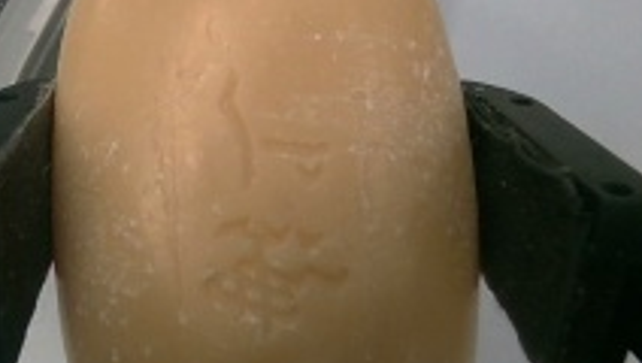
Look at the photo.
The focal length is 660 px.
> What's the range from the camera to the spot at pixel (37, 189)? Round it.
About 8 centimetres
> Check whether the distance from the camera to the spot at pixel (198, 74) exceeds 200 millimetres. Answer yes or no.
No
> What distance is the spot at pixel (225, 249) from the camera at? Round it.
About 8 centimetres
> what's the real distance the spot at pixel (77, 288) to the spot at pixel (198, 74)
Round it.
About 3 centimetres
